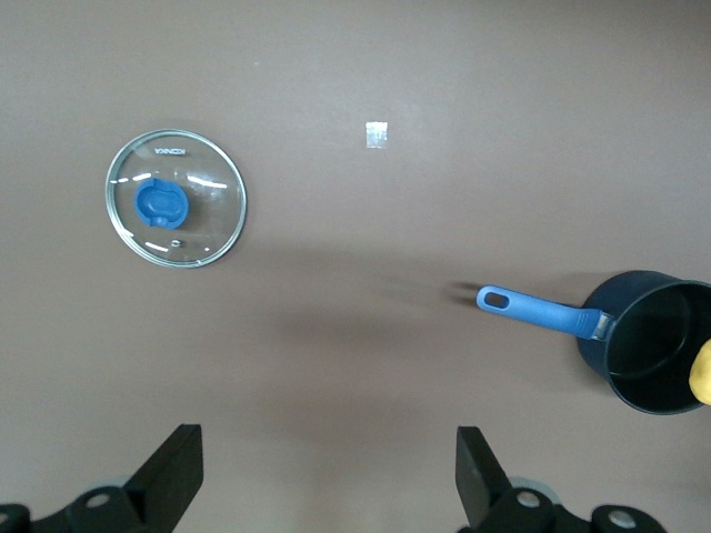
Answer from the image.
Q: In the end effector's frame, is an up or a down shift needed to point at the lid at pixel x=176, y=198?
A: up
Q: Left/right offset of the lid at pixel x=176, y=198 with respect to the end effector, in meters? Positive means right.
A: -0.198
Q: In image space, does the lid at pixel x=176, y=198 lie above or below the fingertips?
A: above
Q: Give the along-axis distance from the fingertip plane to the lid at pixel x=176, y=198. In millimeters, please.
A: 335
